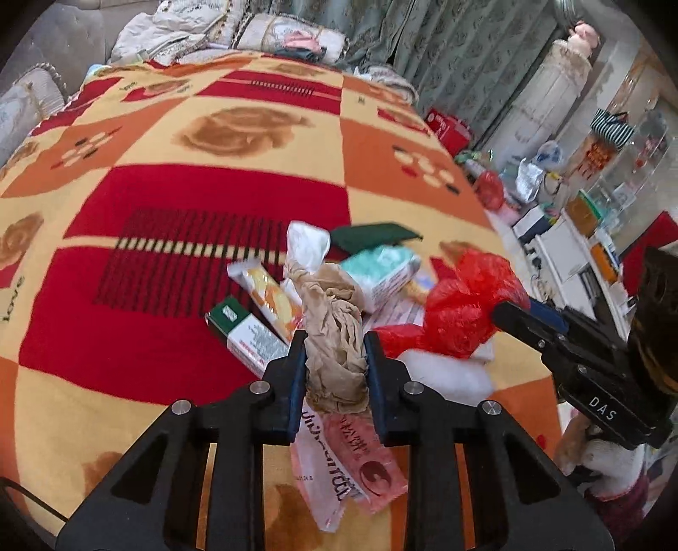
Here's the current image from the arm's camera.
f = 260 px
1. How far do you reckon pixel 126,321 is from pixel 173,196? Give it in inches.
The distance separating pixel 126,321 and pixel 173,196 is roughly 5.5 inches.
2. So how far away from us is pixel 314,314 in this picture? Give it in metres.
Pixel 314,314 appears at a camera distance of 0.107 metres.
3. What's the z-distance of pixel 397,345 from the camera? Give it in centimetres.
The camera is separated from pixel 397,345 by 15.9 centimetres.
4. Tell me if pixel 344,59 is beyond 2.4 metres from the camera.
Nope.
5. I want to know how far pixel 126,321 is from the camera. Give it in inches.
In this image, the depth of pixel 126,321 is roughly 5.8 inches.
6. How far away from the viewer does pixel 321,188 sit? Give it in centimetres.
Pixel 321,188 sits 30.4 centimetres from the camera.
